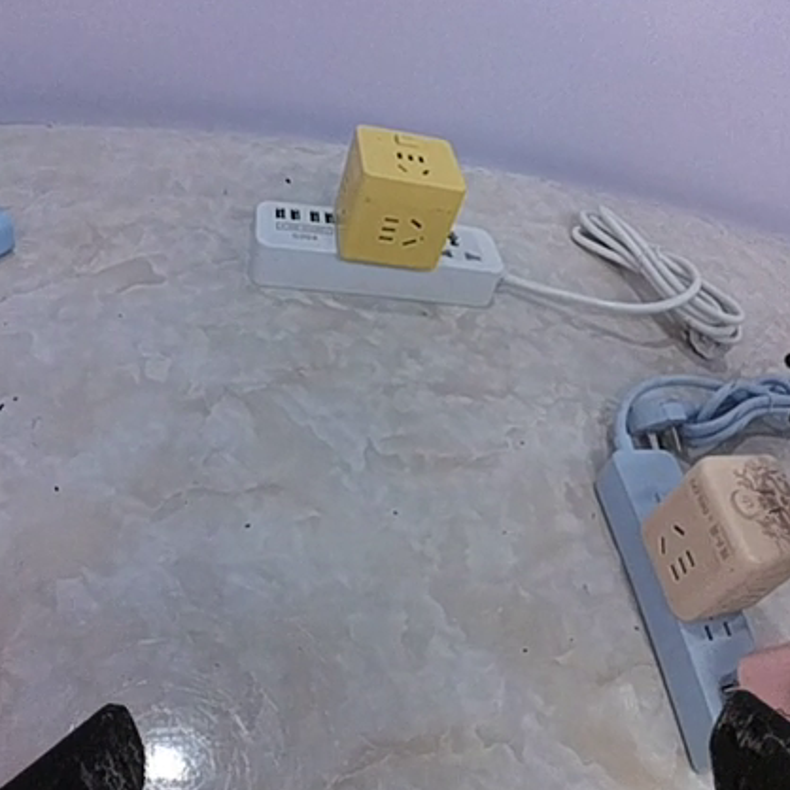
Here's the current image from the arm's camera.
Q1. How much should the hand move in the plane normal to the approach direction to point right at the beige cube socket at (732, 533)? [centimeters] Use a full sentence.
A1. The alignment correction needed for the beige cube socket at (732, 533) in the gripper frame is 13.0cm to the right and 7.0cm down.

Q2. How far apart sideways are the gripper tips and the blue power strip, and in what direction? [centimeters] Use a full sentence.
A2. Compared with the fingertips, the blue power strip sits off to the side by 12.9cm to the right.

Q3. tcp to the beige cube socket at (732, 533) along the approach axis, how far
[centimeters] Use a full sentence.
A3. The beige cube socket at (732, 533) lies ahead of the gripper tips, along the gripper axis, by 14.3cm.

